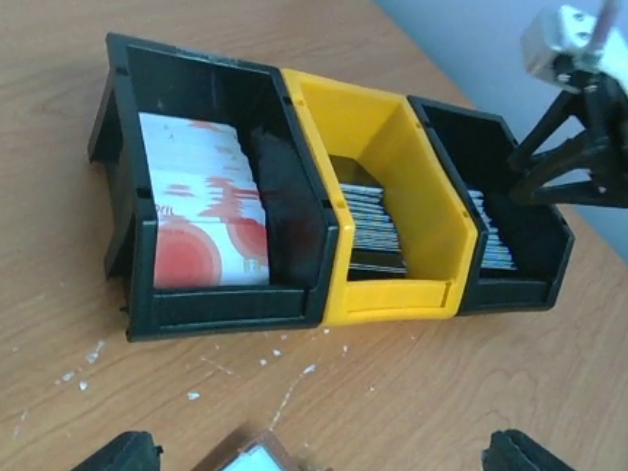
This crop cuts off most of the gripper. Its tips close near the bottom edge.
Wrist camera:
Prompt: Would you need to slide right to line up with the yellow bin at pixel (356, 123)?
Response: Yes.

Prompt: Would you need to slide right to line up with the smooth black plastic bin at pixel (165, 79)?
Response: No.

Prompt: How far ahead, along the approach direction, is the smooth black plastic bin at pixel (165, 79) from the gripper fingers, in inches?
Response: 12.6

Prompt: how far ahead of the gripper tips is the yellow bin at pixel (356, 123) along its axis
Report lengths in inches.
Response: 15.7

